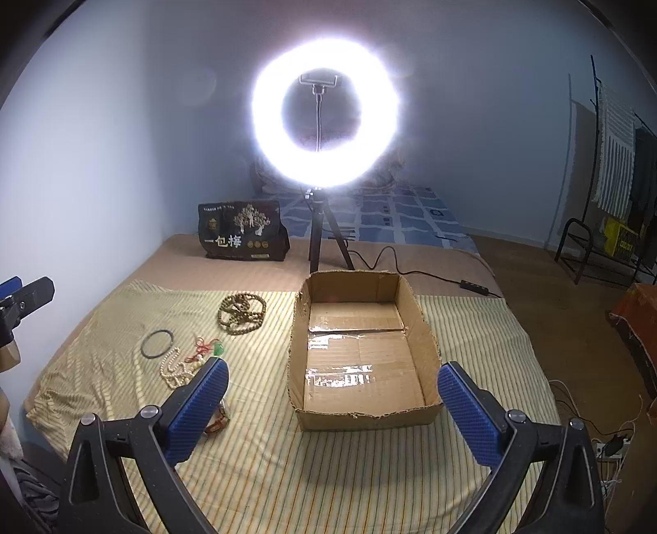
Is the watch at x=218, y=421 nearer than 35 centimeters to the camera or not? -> yes
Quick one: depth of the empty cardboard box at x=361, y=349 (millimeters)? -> 366 millimeters, roughly.
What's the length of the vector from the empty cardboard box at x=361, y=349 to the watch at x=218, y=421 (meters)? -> Somewhere around 0.226 meters.
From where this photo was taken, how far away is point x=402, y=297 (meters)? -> About 0.419 meters.
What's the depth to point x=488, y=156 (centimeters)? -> I'd estimate 134.0 centimeters.
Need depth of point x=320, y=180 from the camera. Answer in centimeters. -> I'd say 43.7 centimeters.
